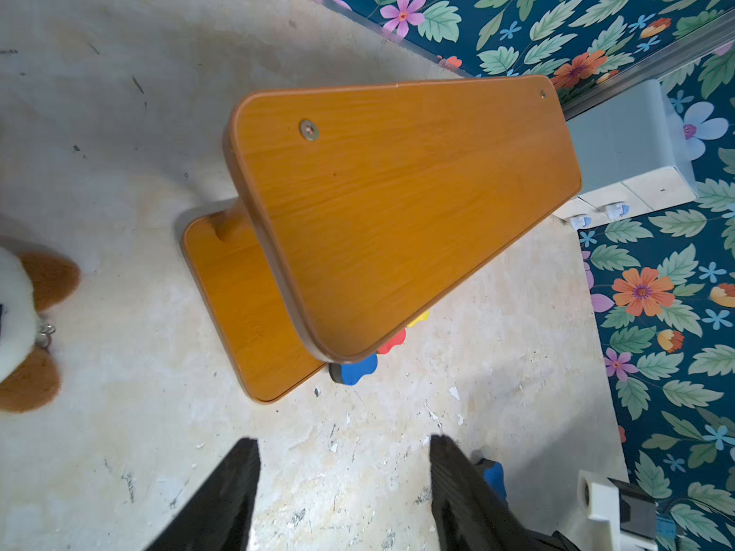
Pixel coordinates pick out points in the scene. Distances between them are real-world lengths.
Please compute the straight-line distance between the spot at pixel (265, 131) and the spot at pixel (431, 250).
Best guess: 85 mm.
How far is the spot at pixel (354, 196) to the spot at pixel (483, 90)?
135 mm or so.
At what distance from the camera does the spot at pixel (431, 250) appear?
The spot at pixel (431, 250) sits about 147 mm away.
From the camera, how far is the spot at pixel (354, 196)?
It's roughly 124 mm from the lens.
The spot at pixel (299, 146) closer than 150 mm to the lens? (Y/N)
Y
Please determine whether the spot at pixel (141, 149) is closer to the camera than the spot at pixel (265, 131). (Y/N)
N
